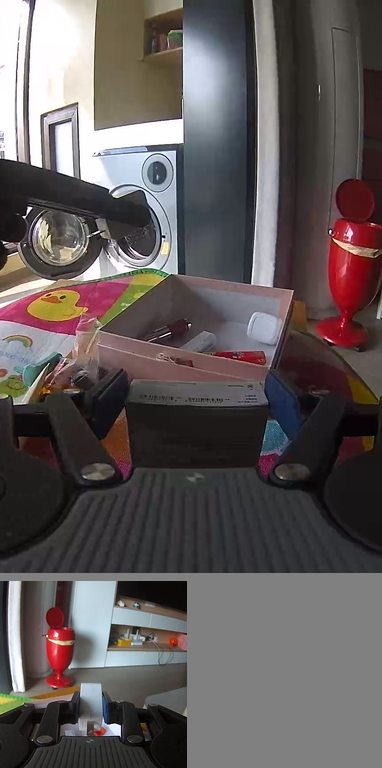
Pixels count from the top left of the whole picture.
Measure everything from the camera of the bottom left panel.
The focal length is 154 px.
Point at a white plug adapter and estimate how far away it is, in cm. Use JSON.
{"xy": [90, 704], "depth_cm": 12.2}
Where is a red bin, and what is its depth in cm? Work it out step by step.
Location: (59, 649)
Edges: (46, 647), (74, 647)
Apparent size = 74 − 46 = 28 px
True size ≈ 23.2 cm
Distance = focal length × true size / apparent size = 154 × 23.2 / 28 = 127.6 cm
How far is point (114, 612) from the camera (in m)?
1.672
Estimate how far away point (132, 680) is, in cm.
170.1
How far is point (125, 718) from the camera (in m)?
0.079
